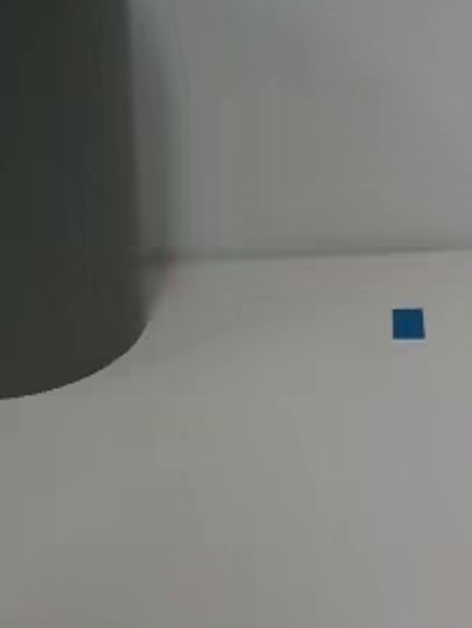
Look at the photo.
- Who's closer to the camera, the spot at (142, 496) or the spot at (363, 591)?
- The spot at (363, 591)
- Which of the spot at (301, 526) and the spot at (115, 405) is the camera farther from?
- The spot at (115, 405)
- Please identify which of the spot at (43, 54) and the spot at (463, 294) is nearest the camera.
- The spot at (43, 54)
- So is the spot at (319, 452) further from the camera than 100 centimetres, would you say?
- Nope
